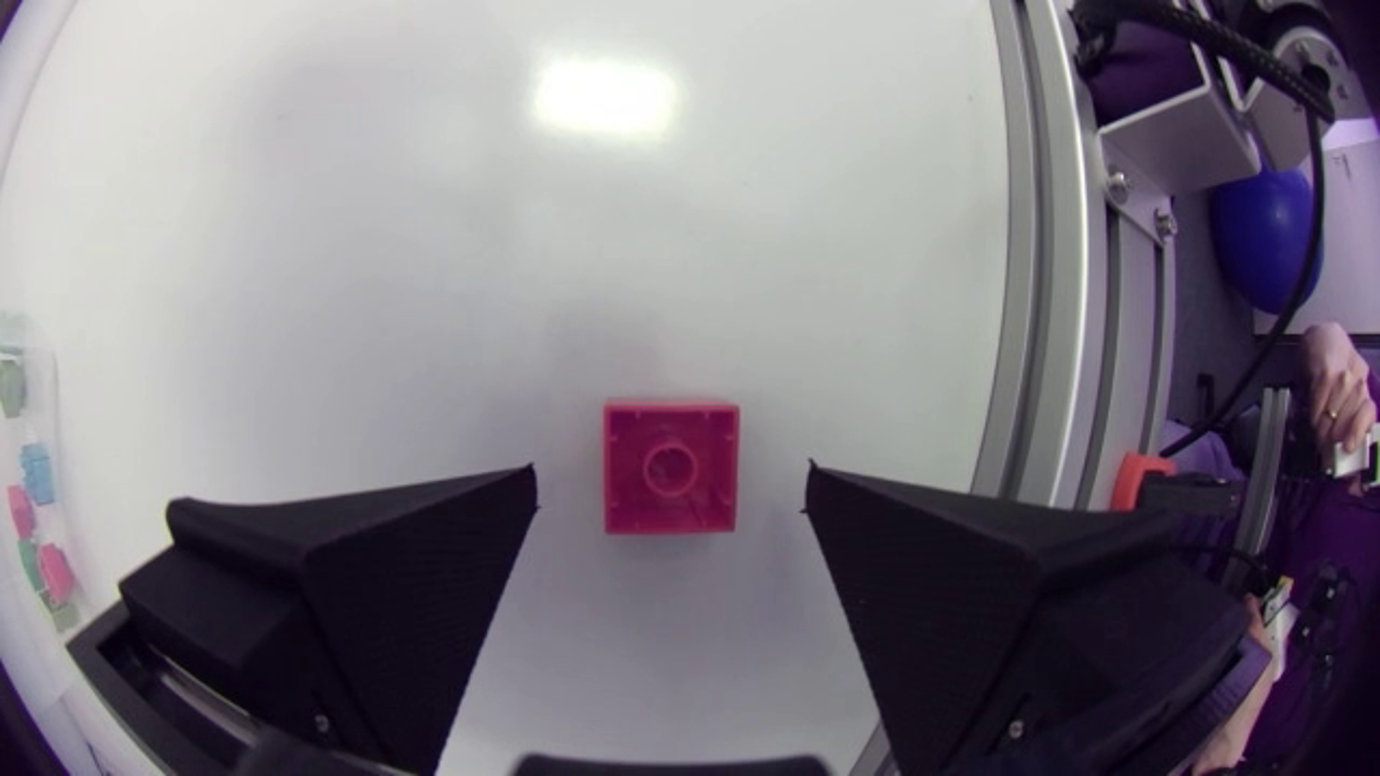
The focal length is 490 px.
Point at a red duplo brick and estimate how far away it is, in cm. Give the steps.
Pixel: (671, 466)
Endpoints: (602, 467), (736, 467)
Span in pixels = 736 − 602 = 134 px
True span ≈ 3.2 cm
Distance from the camera = focal length × true span / span in pixels = 490 × 3.2 / 134 = 11.7 cm
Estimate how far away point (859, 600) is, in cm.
7.9
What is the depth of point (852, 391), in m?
0.140
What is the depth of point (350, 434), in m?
0.125
